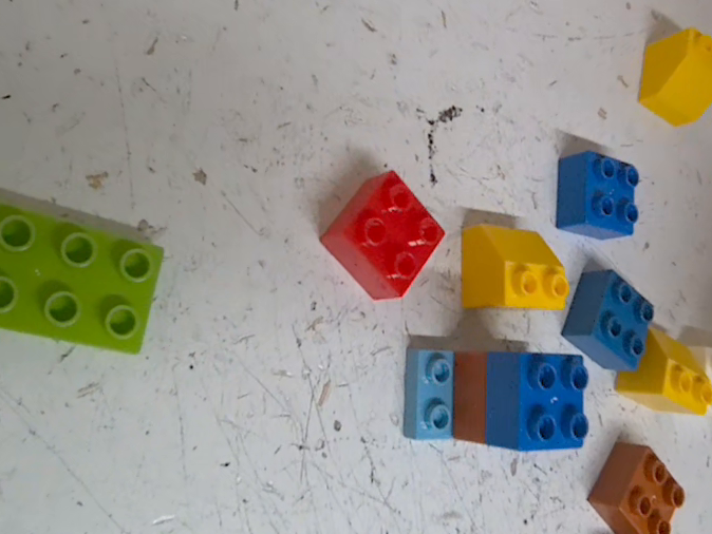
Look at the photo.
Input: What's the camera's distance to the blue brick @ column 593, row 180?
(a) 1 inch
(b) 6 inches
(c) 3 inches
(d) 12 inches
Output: d
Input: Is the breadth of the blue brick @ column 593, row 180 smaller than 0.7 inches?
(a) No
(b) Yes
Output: a
